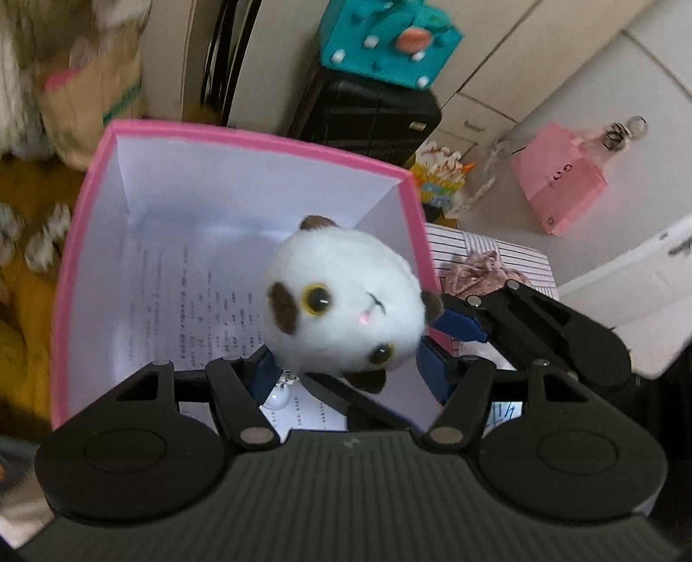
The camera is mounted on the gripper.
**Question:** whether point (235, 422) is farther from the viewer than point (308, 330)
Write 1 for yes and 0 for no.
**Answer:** 0

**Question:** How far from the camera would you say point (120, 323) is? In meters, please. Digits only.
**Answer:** 0.185

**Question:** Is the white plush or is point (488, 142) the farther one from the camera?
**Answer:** point (488, 142)

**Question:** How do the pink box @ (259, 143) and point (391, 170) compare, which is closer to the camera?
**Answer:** pink box @ (259, 143)

